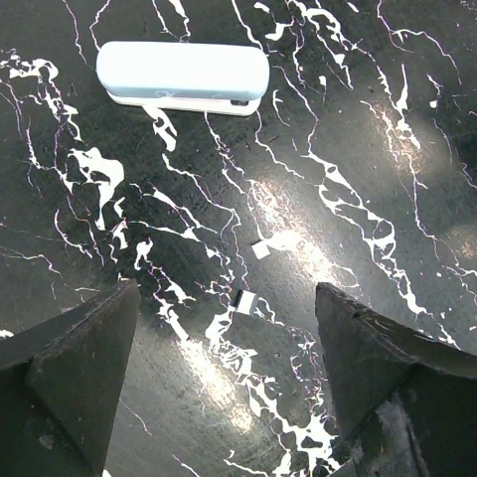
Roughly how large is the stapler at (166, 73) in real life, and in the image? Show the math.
Real size: about 10.3 cm
Edge pixels: (97, 67), (267, 83)
Size in the image = sqrt((267 - 97)^2 + (83 - 67)^2) = 171 px
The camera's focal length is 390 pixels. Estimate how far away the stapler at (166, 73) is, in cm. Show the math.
Depth = focal length * real size / size in the image = 390 * 10.3 / 171 = 23.5 cm
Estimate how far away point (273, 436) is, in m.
0.296
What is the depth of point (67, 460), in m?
0.087
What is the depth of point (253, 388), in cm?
29.1
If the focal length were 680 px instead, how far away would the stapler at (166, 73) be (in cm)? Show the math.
Depth = focal length * real size / size in the image = 680 * 10.3 / 171 = 41.0 cm
